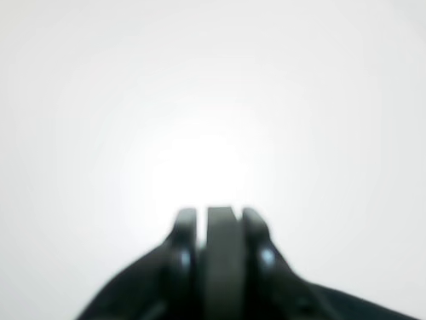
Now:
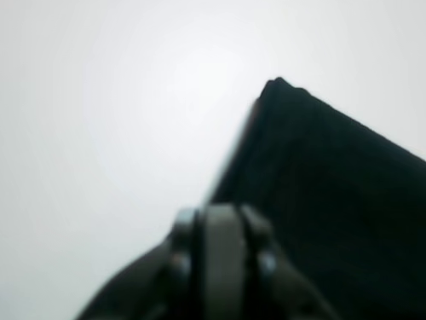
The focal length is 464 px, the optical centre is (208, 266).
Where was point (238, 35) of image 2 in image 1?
[129, 232]
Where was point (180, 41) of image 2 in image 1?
[82, 244]
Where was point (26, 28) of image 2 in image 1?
out of view
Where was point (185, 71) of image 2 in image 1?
[87, 268]
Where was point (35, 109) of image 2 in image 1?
out of view
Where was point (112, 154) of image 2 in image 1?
out of view
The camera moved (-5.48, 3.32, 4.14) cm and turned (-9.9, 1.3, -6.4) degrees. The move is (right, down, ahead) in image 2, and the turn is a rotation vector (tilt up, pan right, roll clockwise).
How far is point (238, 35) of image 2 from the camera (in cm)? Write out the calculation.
Match in image 1: (129, 232)
Lens distortion: small
Without the rotation = (129, 232) rotated by (9.9, -1.3, 6.4) degrees = (125, 140)
Parallax in x = 125 − 238 = -113 px
Pixels from centre = 125 − 208 = -83 px
Depth = (focal length × move right − pixels from centre × move ahead) / parallax = (464 × (-5.48) − (-83) × 4.14) / (-113) = (-2542.72 − (-343.62)) / (-113) = -2199.1 / (-113) = 19.5 cm
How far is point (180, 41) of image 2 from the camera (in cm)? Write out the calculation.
Match in image 1: (82, 244)
Lens distortion: small
Without the rotation = (82, 244) rotated by (9.9, -1.3, 6.4) degrees = (75, 147)
Parallax in y = 147 − 41 = 106 px
Pixels from centre = 147 − 266 = -119 px
Depth = (focal length × move down − pixels from centre × move ahead) / parallax = (464 × 3.32 − (-119) × 4.14) / 106 = (1540.48 − (-492.66)) / 106 = 2033.14 / 106 = 19.2 cm
